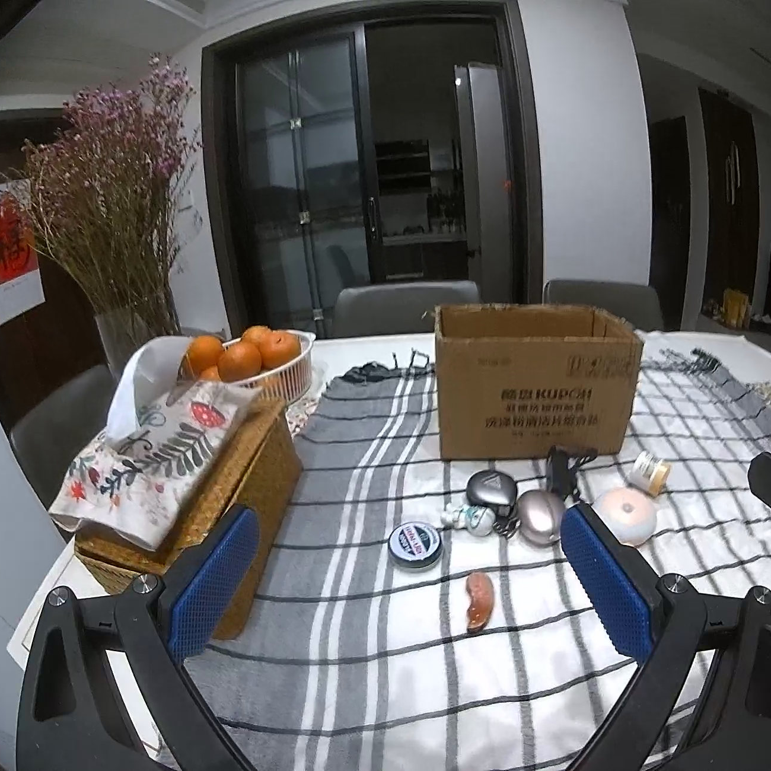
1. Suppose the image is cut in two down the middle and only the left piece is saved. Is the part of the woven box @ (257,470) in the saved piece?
yes
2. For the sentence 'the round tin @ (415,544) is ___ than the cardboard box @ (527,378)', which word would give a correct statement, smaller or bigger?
smaller
